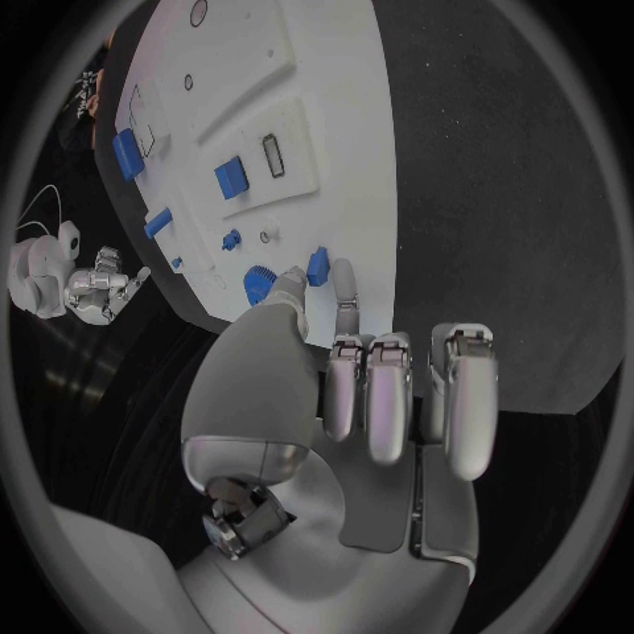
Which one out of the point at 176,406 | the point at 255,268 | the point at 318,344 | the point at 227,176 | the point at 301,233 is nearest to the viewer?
the point at 227,176

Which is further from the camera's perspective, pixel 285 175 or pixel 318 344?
pixel 318 344

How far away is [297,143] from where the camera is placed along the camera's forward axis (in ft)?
0.304

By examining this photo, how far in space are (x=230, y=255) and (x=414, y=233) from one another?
203mm

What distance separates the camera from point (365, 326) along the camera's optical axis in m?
0.184

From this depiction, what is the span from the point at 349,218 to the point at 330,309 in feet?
0.286

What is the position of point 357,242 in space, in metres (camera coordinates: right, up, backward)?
(0.030, 0.046, -0.130)

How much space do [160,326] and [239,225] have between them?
4.305 feet

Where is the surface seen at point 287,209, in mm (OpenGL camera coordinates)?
(-25, 71, -136)

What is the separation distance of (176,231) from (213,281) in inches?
3.60

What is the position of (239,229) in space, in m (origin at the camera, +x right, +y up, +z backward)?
(-0.083, 0.075, -0.172)

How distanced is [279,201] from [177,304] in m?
0.541

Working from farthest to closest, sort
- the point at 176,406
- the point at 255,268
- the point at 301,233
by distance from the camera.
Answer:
1. the point at 176,406
2. the point at 255,268
3. the point at 301,233

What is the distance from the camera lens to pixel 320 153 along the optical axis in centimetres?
9.9

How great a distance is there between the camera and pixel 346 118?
79 millimetres

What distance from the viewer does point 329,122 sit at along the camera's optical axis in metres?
0.084

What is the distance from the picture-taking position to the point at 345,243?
0.135 m

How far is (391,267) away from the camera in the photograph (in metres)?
0.131

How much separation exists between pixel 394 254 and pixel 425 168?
0.054 m

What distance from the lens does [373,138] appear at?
82mm

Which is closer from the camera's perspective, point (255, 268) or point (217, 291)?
point (255, 268)

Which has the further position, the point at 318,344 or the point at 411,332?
the point at 318,344

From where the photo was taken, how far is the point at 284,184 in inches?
4.52
